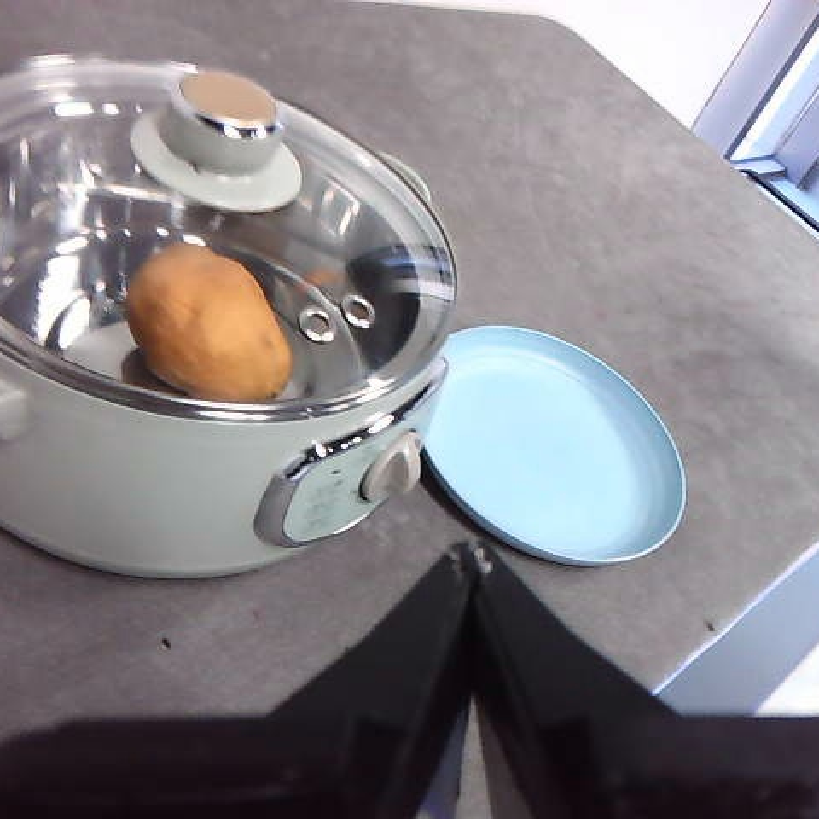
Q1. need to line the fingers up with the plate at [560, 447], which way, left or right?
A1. Right

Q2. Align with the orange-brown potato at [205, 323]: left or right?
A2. Left

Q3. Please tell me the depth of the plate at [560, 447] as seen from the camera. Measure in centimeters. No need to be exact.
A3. Roughly 54 centimeters

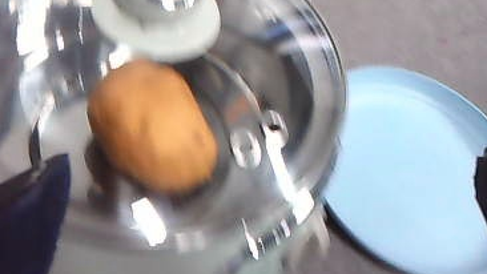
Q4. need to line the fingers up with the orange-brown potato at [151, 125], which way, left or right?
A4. Left

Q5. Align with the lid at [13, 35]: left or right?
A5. Left

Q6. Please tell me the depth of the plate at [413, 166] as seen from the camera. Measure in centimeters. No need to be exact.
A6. Roughly 53 centimeters

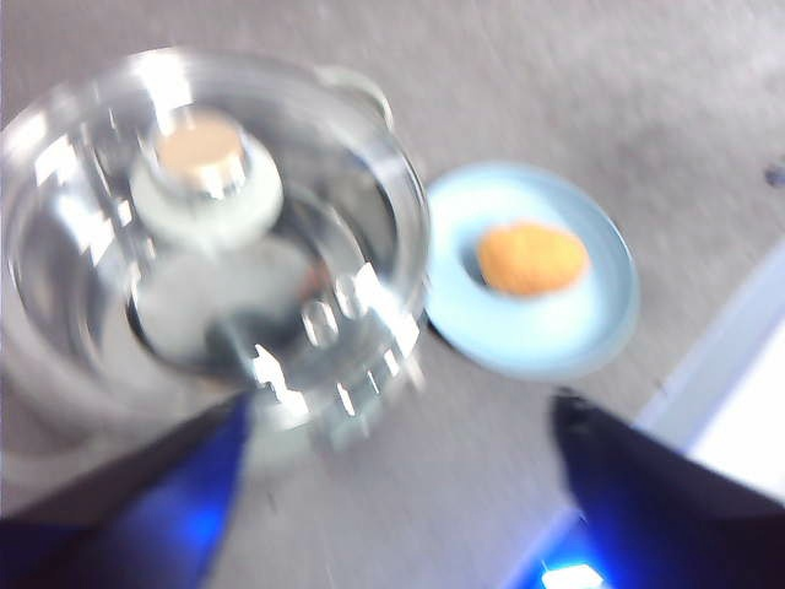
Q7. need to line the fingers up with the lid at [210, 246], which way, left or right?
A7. Left

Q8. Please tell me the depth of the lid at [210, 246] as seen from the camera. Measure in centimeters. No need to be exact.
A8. Roughly 28 centimeters

